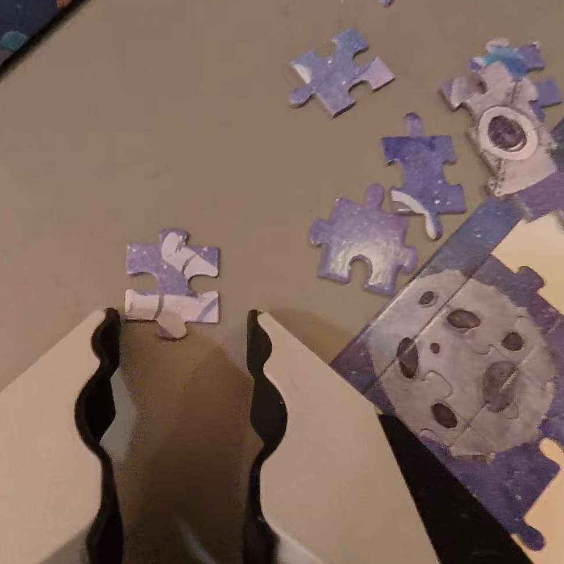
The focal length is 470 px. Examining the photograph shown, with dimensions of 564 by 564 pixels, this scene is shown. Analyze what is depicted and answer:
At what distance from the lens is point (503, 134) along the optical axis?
211 mm

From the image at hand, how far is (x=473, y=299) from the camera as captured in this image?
0.182 metres

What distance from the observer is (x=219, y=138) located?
0.597ft

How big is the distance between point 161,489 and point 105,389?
52 millimetres

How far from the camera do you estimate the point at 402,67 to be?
8.39 inches

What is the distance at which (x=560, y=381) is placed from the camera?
0.587 ft

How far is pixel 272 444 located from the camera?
10.3 centimetres

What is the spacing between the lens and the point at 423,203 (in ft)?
0.629

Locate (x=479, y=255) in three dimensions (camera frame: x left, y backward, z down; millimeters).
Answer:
(-67, -190, -6)

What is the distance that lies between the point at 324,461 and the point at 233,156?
0.417 feet

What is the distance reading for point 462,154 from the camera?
0.205m

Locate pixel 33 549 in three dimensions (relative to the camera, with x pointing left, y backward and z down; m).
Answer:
(0.035, -0.056, 0.038)

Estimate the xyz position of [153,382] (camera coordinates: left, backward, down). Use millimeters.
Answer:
(42, -143, 33)

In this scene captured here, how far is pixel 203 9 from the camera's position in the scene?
20.0 centimetres
